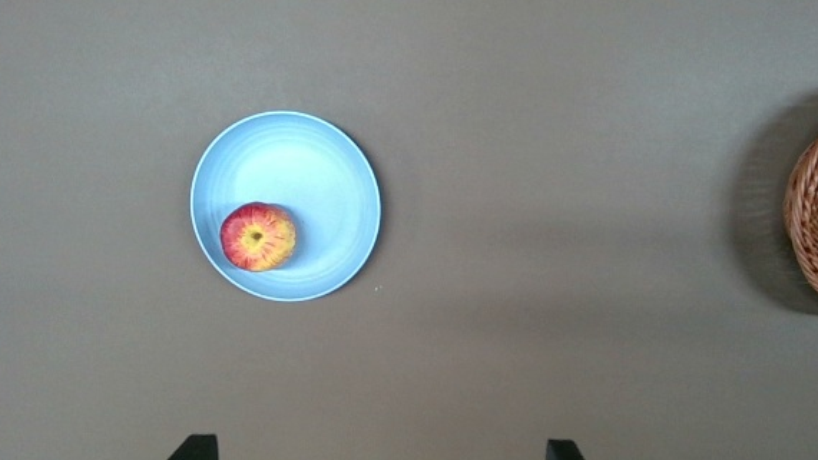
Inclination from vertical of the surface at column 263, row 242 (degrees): 83
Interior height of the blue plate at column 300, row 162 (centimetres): 2.0
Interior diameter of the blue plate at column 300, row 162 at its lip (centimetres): 18.7
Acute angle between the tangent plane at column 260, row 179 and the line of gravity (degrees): 89
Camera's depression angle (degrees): 82
